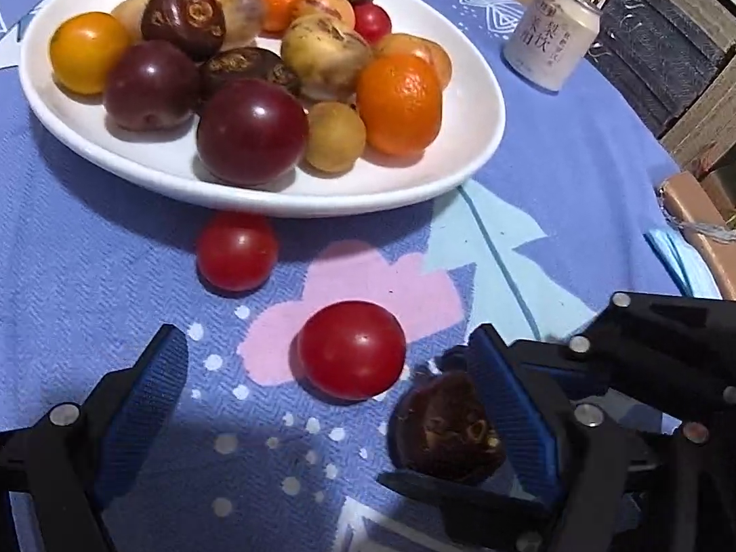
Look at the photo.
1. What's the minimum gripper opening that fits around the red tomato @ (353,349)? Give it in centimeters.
Approx. 3.1 centimeters.
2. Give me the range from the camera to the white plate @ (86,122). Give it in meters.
Approx. 0.153 meters.
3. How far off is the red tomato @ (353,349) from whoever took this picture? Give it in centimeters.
Approx. 11.4 centimeters.
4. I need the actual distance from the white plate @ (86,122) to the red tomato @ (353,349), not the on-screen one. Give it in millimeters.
Approx. 140 millimeters.
